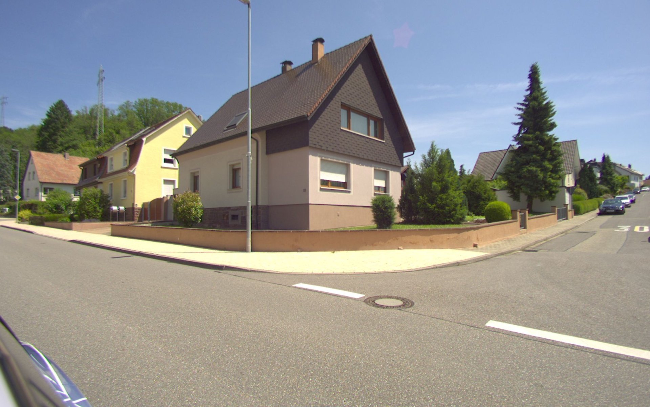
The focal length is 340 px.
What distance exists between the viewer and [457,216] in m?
16.3

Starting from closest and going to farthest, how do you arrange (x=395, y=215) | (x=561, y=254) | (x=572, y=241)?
(x=561, y=254) < (x=395, y=215) < (x=572, y=241)

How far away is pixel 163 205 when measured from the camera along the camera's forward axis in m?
23.5

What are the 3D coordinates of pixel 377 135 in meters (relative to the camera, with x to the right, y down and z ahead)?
(3.26, -3.66, 19.17)

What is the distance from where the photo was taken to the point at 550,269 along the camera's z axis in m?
7.93

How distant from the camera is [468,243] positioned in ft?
38.7

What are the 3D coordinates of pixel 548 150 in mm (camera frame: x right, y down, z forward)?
(19458, -4252, 28716)

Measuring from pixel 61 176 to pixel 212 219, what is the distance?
5706cm

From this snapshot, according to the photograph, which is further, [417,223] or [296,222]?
[417,223]

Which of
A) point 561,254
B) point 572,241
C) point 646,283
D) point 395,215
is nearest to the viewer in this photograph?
point 646,283

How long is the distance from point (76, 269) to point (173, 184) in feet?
72.7

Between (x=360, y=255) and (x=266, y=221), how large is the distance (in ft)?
23.8

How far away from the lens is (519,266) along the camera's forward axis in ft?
27.9

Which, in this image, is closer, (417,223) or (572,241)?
(572,241)

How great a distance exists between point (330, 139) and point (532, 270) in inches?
384

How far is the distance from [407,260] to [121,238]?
15.7 m

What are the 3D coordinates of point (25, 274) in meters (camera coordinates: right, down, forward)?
(-7.08, 1.69, 8.13)

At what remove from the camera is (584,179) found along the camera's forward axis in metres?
52.1

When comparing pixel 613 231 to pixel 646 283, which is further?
pixel 613 231

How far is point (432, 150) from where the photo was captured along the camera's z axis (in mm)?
17338

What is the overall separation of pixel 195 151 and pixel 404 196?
12231mm

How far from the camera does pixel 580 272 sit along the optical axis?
764cm

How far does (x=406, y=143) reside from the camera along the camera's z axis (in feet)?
66.6
